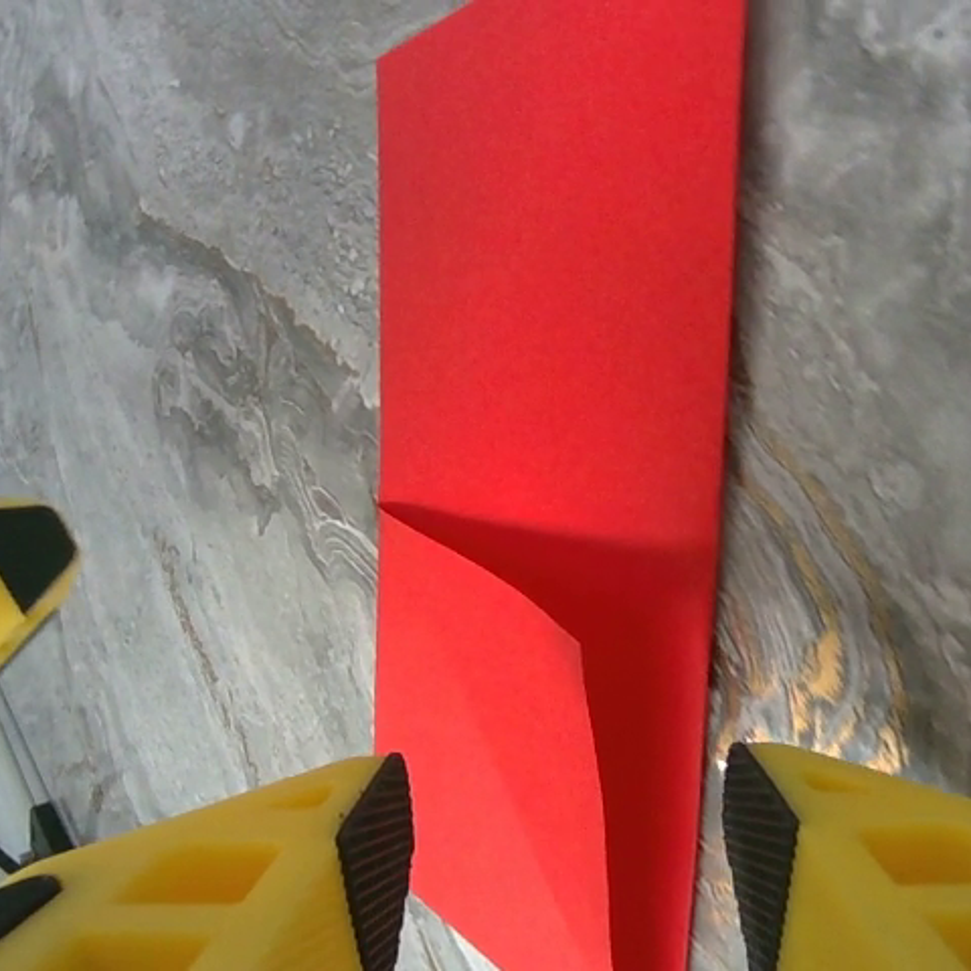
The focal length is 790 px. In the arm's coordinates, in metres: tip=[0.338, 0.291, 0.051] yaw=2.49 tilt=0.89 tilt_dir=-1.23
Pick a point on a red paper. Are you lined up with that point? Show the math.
Red paper: at (561, 132)
Going straight down, the gripper lands at: (736, 718)
Gap right in the picture ≈ -0.029 m
Gap up in the picture ≈ 0.095 m
Picture right, in the arm's axes = (cos(yaw), sin(yaw)) = (cos(2.49), sin(2.49)) = (-0.795, 0.606)
Picture up, in the arm's axes = (-sin(yaw), cos(yaw)) = (-0.606, -0.795)
Move = gap right × picture right + gap up × picture up = -0.029 × (-0.795, 0.606) + 0.095 × (-0.606, -0.795) = (-0.035, -0.093) m
New position = tip + move = (0.338, 0.291) + (-0.035, -0.093) = (0.303, 0.198) m
Distance to move = √((-0.035)² + (-0.093)²) = 0.099 m
Lined up (within 0.02 m)? 0.099 ≥ 0.02, so no
